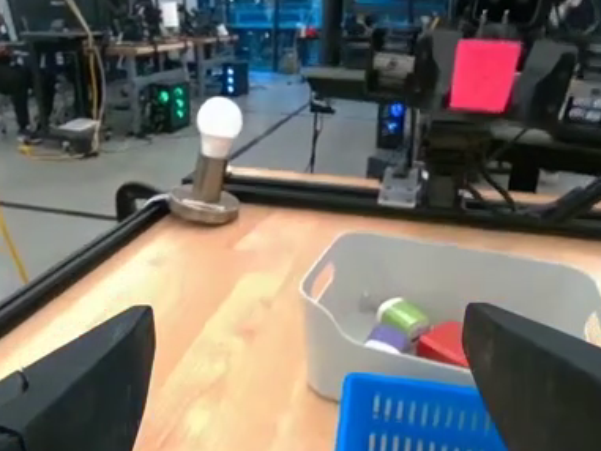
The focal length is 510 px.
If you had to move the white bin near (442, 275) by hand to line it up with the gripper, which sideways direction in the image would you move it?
left
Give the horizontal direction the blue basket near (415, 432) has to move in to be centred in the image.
left
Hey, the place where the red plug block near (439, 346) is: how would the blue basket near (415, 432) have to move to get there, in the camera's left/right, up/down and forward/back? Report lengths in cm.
4.0 cm to the right, then 3.5 cm up, then 7.4 cm forward
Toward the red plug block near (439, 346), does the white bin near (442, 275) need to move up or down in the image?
down
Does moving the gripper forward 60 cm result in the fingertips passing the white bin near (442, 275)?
yes
